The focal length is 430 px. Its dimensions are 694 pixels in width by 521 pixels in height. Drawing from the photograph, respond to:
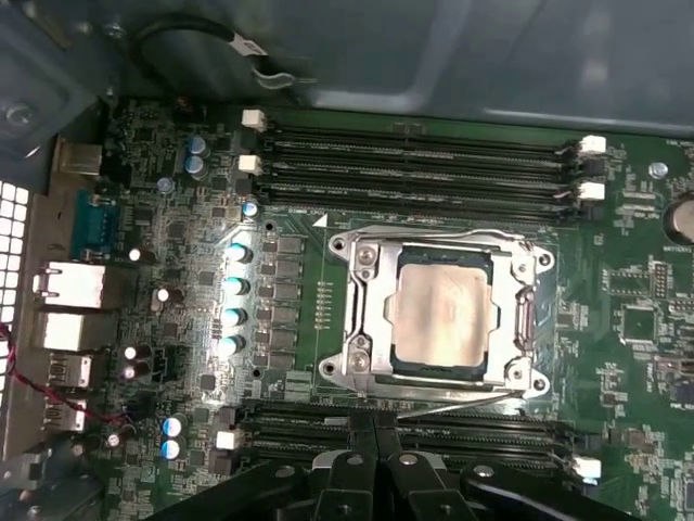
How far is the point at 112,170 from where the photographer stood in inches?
7.19

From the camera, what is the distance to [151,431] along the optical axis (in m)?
0.189

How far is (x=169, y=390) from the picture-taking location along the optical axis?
190 millimetres

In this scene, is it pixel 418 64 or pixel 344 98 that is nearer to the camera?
pixel 418 64

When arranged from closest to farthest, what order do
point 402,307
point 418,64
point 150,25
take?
point 150,25 → point 418,64 → point 402,307

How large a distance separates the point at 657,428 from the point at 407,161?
0.164 m

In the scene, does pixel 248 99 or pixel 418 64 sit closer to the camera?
pixel 418 64

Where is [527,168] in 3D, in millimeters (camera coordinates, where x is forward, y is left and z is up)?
(196, -84, 44)

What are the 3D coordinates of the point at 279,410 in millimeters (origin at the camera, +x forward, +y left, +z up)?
(186, 28, -63)

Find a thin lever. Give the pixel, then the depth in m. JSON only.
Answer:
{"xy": [454, 406], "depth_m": 0.189}

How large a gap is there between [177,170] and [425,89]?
11.7 cm

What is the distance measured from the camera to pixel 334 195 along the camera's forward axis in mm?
195

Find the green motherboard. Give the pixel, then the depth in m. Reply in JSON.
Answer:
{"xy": [629, 359], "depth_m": 0.193}

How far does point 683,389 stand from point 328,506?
189mm

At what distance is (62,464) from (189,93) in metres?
0.169

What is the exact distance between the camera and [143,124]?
0.656 ft

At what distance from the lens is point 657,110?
182mm

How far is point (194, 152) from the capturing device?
0.625ft

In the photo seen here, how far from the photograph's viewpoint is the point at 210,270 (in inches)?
7.66

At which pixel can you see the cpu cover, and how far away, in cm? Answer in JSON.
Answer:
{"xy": [362, 315], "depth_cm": 18.8}
